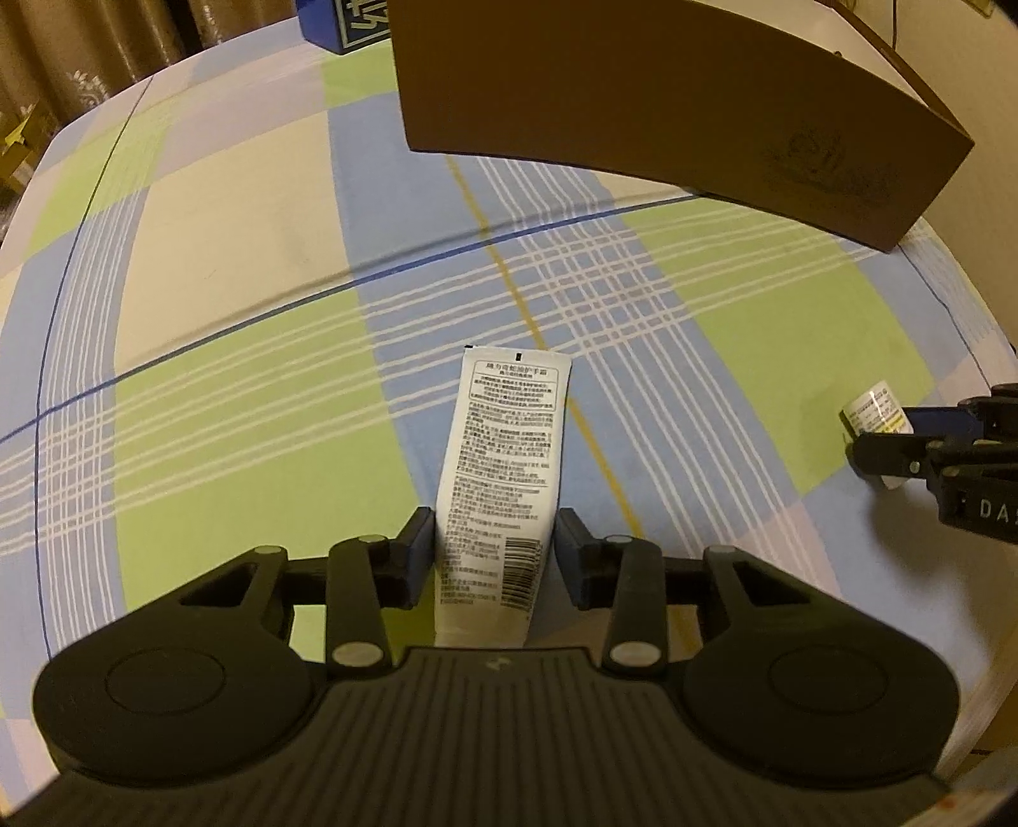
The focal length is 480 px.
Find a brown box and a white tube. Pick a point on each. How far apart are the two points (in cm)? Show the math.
Brown box: at (687, 93), depth ≈ 18.8 cm
White tube: at (503, 451), depth ≈ 16.6 cm
Gap in the image plane ≈ 19.7 cm
Depth gap = 18.8 − 16.6 = 2.2 cm
Total distance = √(gap in the image plane² + depth gap²) = √(19.7² + 2.2²) = 19.8 cm
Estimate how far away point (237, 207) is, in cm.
24.0
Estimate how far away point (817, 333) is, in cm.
20.9
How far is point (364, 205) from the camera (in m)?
0.237
